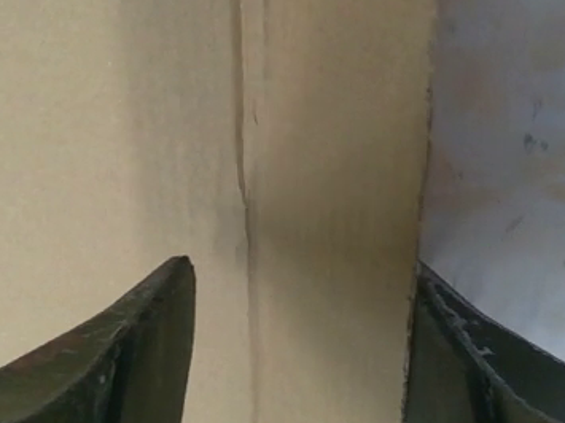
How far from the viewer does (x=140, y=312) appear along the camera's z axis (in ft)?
0.36

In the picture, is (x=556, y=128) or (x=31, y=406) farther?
(x=556, y=128)

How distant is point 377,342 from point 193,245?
0.05 m

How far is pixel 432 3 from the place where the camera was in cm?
12.5

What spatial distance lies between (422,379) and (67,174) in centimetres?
10.5

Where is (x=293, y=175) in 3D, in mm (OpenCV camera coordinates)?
(3, -8, 151)

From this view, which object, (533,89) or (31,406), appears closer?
(31,406)

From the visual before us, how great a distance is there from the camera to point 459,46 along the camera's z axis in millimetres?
129

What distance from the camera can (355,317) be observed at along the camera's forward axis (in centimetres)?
16.1

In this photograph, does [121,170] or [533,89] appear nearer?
[533,89]

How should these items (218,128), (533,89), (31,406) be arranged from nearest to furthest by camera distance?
(31,406) → (533,89) → (218,128)

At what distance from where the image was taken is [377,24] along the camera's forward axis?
0.13 metres

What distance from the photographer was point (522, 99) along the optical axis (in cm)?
12.8

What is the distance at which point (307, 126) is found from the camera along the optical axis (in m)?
0.14

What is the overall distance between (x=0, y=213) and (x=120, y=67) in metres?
0.06

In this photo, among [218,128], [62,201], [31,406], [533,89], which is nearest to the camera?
[31,406]

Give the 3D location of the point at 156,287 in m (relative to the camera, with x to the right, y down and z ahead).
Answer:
(-0.022, 0.013, 0.122)

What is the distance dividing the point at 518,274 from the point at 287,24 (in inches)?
2.79

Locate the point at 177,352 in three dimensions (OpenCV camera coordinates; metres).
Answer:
(-0.019, 0.025, 0.125)

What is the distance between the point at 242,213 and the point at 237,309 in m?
0.03

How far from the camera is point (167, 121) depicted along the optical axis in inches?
6.17

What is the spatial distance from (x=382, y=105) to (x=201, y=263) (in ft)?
0.21

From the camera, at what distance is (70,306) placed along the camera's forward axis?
197mm
